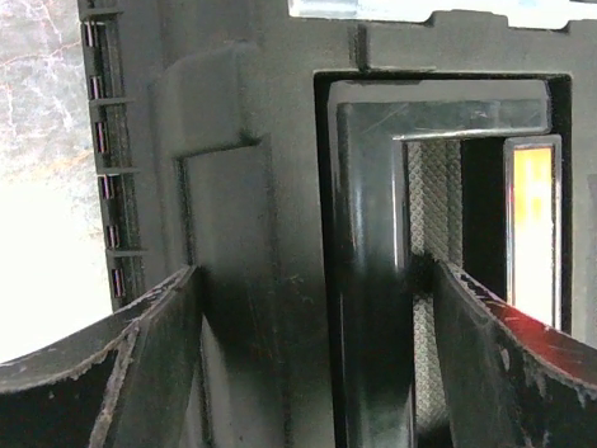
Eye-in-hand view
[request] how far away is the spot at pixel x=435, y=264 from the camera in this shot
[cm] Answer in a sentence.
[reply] The range from the camera to the spot at pixel x=435, y=264 is 14.2 centimeters.
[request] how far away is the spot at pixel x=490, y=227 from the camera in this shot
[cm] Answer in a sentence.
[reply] The range from the camera to the spot at pixel x=490, y=227 is 13.6 centimeters.
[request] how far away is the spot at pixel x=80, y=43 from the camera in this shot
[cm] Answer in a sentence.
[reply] The range from the camera to the spot at pixel x=80, y=43 is 27.1 centimeters.
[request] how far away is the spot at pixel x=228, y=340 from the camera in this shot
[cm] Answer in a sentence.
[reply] The range from the camera to the spot at pixel x=228, y=340 is 13.2 centimeters.
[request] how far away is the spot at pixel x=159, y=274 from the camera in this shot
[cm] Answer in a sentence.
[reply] The range from the camera to the spot at pixel x=159, y=274 is 16.4 centimeters.
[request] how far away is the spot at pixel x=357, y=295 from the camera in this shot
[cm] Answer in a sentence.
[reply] The range from the camera to the spot at pixel x=357, y=295 is 12.0 centimeters.
